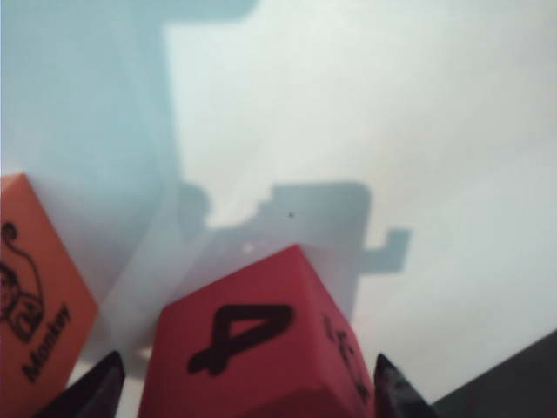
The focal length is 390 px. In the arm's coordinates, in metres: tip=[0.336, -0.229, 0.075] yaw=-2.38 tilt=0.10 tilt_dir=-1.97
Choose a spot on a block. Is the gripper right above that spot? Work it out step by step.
Block: at (259, 344)
Where the gripper would land: (247, 368)
Gap right in the image ≈ 0.004 m
Gap up in the image ≈ 0.001 m
Image right, in the arm's axes = (cos(yaw), sin(yaw)) = (cos(-2.38), sin(-2.38)) = (-0.724, -0.690)
Image up, in the arm's axes = (-sin(yaw), cos(yaw)) = (0.690, -0.724)
Move = gap right × image right + gap up × image up = 0.004 × (-0.724, -0.690) + 0.001 × (0.690, -0.724) = (-0.002, -0.003) m
New position = tip + move = (0.336, -0.229) + (-0.002, -0.003) = (0.334, -0.232) m
Length of the move = √((-0.002)² + (-0.003)²) = 0.004 m
Lined up (within 0.02 m)? 0.004 < 0.02, so yes
